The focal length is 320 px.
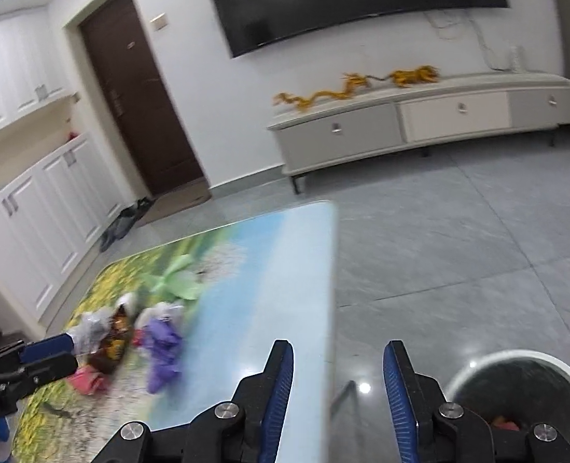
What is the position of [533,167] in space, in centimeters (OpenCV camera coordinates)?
(117.7, -35.7, 118.7)

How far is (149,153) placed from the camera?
2.723 meters

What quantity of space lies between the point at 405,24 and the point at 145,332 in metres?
1.785

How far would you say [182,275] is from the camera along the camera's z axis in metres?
0.455

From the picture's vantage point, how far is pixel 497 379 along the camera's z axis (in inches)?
14.70

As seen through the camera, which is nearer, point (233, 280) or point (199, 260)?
point (233, 280)

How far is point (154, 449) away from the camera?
2.46 inches

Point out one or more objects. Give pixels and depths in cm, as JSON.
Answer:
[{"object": "dark door", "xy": [135, 92], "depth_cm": 241.0}, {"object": "long TV cabinet", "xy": [435, 123], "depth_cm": 139.6}, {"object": "pink scrap", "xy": [88, 379], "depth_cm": 33.1}, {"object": "purple wrapper", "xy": [163, 346], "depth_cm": 33.6}, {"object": "brown snack wrapper", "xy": [116, 335], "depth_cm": 38.8}]

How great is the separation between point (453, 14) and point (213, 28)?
131.2 centimetres

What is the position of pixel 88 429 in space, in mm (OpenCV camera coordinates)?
(-271, 238, 299)

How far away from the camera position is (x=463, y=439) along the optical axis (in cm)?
5.4

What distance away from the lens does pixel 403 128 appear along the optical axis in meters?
1.449

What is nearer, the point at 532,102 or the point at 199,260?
the point at 199,260

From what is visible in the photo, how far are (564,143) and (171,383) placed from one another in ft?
6.858

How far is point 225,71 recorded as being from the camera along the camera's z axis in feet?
5.502

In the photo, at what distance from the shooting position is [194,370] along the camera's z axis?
324 millimetres

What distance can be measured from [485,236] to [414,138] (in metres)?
0.711

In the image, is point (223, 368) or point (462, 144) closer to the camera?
point (223, 368)
